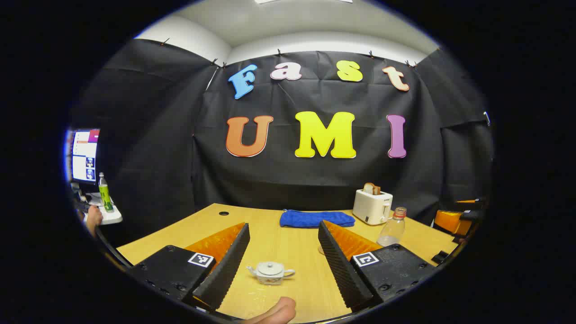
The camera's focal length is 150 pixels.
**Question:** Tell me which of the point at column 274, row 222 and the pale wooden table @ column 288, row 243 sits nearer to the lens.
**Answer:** The pale wooden table @ column 288, row 243, it seems.

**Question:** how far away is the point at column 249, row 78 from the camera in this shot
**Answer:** I'd say 85.7 centimeters.

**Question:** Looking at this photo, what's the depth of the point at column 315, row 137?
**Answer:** Somewhere near 74.1 centimeters.

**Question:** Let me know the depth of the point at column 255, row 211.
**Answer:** About 70.5 centimeters from the camera.

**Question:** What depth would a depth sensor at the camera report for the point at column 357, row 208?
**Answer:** Estimated at 60.5 centimeters.

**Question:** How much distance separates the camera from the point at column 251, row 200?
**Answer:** Looks like 77.1 centimeters.

